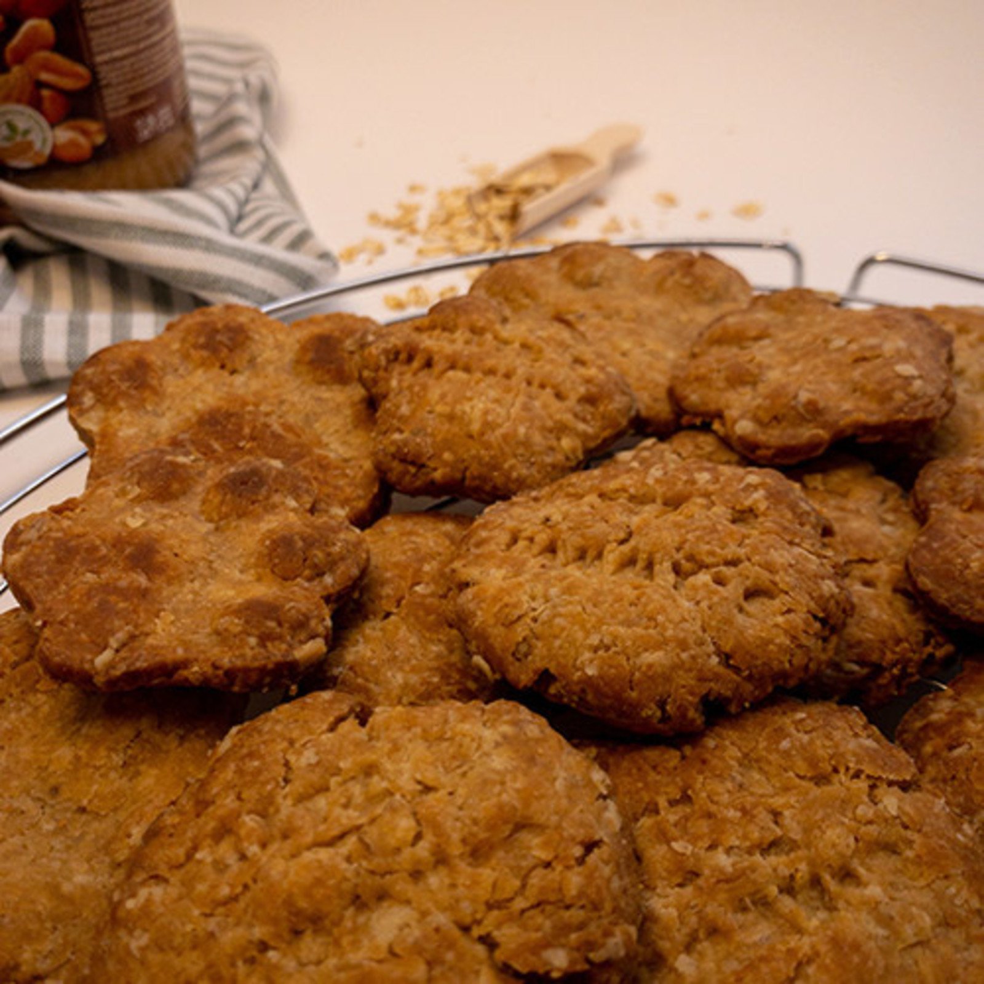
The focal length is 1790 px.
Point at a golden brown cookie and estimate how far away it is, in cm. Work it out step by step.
Pixel: (652, 588)
Endpoints: (460, 591), (844, 588)
Span in the image = √((844 - 460)² + (591 - 588)²) = 384 px
Real span ≈ 7.9 cm
Depth = focal length × real span / span in the image = 1790 × 7.9 / 384 = 36.8 cm
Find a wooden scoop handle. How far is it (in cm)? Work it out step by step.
Pixel: (609, 142)
Endpoints: (572, 152), (642, 131)
Span in the image = √((642 - 572)² + (152 - 131)²) = 73 px
Real span ≈ 2.4 cm
Depth = focal length × real span / span in the image = 1790 × 2.4 / 73 = 58.8 cm
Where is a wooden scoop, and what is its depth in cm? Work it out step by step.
Pixel: (553, 178)
Endpoints: (480, 216), (642, 131)
Span in the image = √((642 - 480)² + (216 - 131)²) = 183 px
Real span ≈ 5.8 cm
Depth = focal length × real span / span in the image = 1790 × 5.8 / 183 = 56.7 cm
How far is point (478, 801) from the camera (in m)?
0.340
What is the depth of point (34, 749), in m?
0.369
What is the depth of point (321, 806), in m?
0.343
